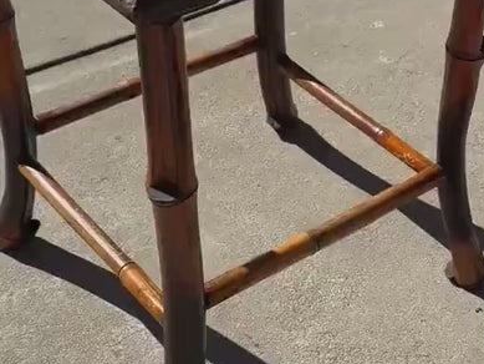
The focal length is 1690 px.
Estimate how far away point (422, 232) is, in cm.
196.4
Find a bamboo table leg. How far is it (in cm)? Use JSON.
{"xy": [174, 234], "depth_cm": 152.2}
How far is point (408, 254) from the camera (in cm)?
193.0
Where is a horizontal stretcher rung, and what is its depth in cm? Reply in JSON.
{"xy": [320, 236], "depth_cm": 166.1}
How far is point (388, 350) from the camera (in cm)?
179.9
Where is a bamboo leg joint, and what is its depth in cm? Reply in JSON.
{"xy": [169, 196], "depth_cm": 149.3}
